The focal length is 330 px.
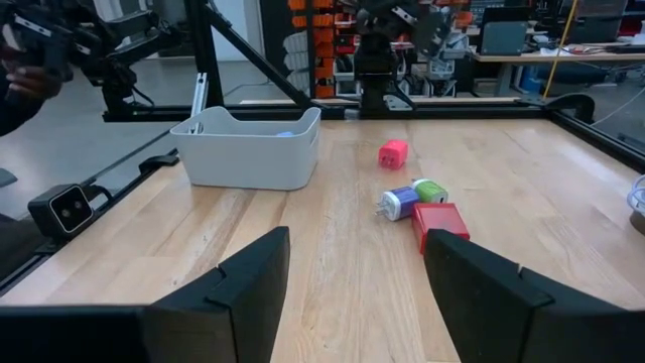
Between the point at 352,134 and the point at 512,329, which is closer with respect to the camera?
the point at 512,329

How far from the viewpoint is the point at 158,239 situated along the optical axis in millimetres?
368

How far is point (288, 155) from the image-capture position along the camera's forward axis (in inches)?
17.10

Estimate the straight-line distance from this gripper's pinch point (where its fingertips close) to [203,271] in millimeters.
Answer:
255

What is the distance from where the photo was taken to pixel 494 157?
544mm

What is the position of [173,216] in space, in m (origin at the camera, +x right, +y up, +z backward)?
(-0.189, -0.040, -0.411)

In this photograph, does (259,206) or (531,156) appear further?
(531,156)

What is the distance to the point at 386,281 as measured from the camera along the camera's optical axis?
0.301 meters

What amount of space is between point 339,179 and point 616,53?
3.281m

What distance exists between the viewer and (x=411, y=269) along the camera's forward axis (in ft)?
1.027

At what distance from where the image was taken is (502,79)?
265.4cm

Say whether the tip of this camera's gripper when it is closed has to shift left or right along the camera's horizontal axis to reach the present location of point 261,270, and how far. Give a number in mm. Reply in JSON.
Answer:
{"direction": "left", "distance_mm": 25}

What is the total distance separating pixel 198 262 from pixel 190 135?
7.52 inches

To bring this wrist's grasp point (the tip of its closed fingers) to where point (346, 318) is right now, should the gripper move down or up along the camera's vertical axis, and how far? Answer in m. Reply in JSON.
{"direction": "down", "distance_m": 0.090}

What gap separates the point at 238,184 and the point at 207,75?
0.371m

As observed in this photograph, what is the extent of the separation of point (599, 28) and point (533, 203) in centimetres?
348.9

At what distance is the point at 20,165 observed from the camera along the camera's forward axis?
2.246m

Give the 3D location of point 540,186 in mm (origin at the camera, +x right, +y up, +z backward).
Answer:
(303, -2, -453)

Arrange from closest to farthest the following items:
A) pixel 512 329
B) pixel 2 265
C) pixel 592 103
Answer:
pixel 512 329
pixel 2 265
pixel 592 103

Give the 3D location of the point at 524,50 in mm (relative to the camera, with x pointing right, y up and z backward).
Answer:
(1642, 1092, -2648)

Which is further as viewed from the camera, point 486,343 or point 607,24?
point 607,24

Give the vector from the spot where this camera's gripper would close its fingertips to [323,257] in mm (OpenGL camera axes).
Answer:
(-12, -56, -224)

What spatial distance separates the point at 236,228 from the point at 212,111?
25.9cm

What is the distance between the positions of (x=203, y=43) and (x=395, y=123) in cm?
45.5

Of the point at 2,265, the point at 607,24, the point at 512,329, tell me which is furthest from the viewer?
the point at 607,24

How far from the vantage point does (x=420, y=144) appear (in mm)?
613

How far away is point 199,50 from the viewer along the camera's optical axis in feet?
2.312
